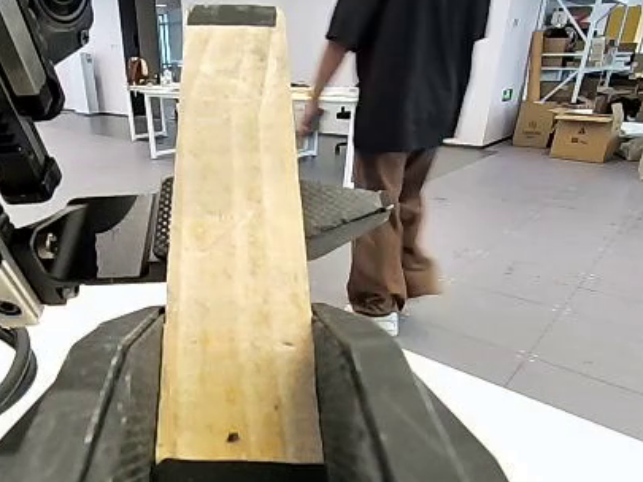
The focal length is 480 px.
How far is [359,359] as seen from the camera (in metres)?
0.071

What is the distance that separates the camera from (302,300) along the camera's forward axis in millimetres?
95

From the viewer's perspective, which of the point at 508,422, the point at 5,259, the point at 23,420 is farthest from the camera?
the point at 508,422

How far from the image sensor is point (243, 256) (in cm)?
10.0

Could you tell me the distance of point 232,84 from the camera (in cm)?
12.8

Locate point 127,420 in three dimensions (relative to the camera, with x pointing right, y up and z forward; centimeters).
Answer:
(-2.7, -2.5, 6.2)

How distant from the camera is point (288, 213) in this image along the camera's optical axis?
10.8 centimetres

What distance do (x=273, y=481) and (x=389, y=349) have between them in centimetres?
2.9

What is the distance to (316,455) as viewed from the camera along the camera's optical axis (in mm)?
78

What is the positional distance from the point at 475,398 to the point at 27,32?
44.2cm

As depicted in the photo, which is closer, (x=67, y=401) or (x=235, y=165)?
(x=67, y=401)

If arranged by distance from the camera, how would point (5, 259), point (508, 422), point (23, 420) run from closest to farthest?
1. point (23, 420)
2. point (5, 259)
3. point (508, 422)

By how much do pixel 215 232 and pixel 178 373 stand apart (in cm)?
3.3

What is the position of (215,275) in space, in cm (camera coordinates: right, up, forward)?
(-2.2, -0.7, 9.6)

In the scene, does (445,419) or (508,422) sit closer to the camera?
(445,419)

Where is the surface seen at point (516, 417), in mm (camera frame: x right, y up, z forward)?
(165, -152, 432)

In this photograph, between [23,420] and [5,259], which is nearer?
[23,420]

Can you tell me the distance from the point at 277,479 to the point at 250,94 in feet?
0.306

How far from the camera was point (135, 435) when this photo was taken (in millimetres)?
65

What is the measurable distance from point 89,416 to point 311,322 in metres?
0.046

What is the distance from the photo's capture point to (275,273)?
0.098m

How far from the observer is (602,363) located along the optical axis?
5.939 ft
